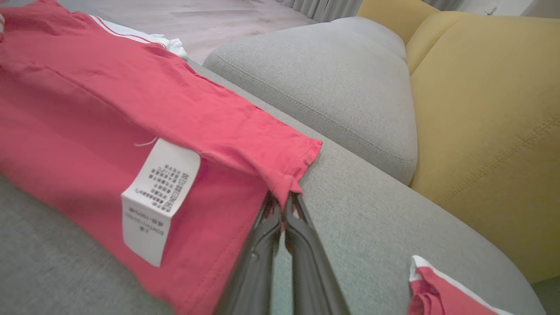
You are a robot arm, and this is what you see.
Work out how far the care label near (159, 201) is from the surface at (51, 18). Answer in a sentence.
The direct distance between the care label near (159, 201) and the surface at (51, 18) works out to 328 millimeters.
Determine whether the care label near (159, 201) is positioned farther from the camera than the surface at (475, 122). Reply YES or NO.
NO
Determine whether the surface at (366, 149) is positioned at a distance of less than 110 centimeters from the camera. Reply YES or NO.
YES
